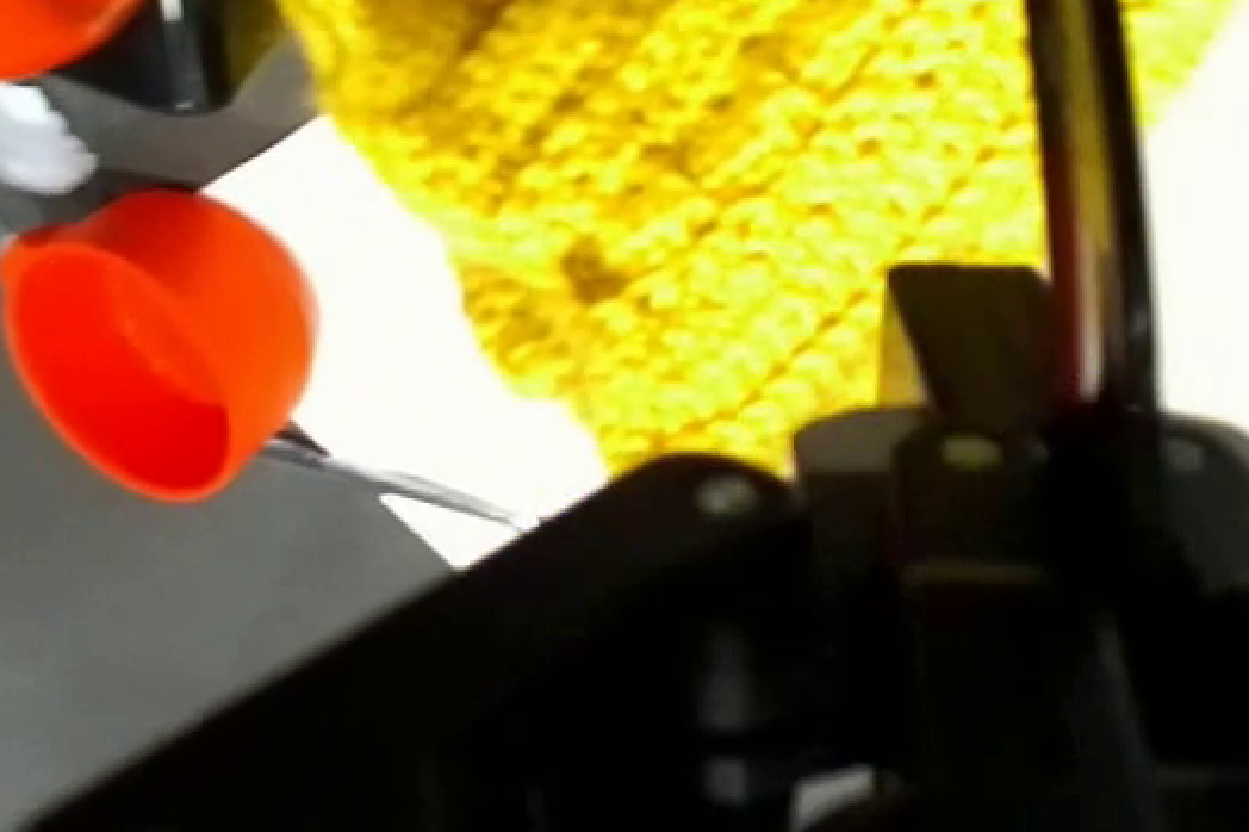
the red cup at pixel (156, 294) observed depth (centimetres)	41
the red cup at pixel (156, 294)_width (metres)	0.07
